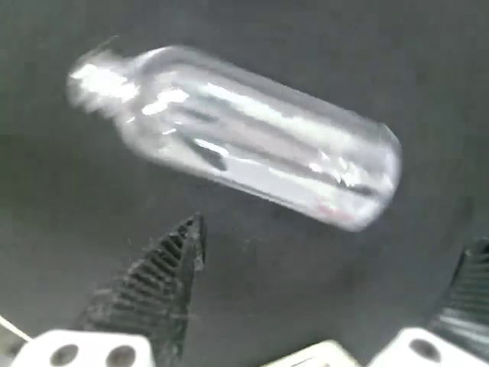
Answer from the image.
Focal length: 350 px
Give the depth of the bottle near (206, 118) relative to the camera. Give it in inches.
5.7 inches
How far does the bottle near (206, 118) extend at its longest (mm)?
144 millimeters
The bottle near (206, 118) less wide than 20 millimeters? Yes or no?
No
